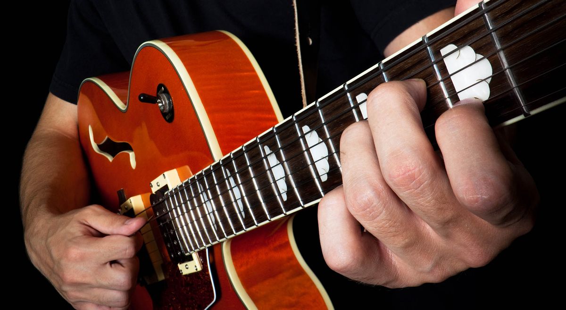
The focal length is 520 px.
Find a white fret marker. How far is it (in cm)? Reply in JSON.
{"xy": [468, 71], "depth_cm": 22.4}
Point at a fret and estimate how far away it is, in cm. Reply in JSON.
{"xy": [320, 145], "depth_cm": 28.5}
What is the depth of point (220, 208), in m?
0.361
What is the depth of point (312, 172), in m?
0.292
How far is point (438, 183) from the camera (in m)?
0.239
